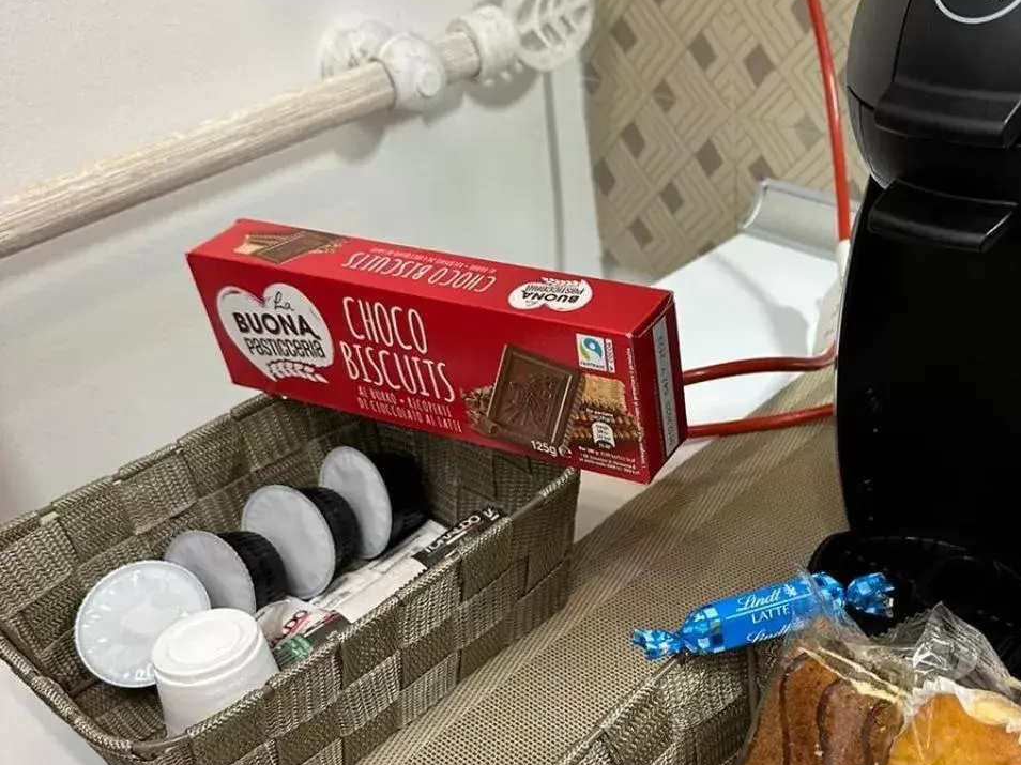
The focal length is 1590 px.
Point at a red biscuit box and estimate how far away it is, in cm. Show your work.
Pixel: (451, 343)
Opposite edges: (197, 285), (681, 398)
Size in the image = √((681 − 197)² + (398 − 285)²) = 497 px
True size ≈ 16.8 cm
Depth = focal length × true size ÷ size in the image = 1590 × 16.8 ÷ 497 = 53.7 cm
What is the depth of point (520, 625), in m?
0.57
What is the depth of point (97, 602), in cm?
54.3
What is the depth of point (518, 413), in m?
0.54
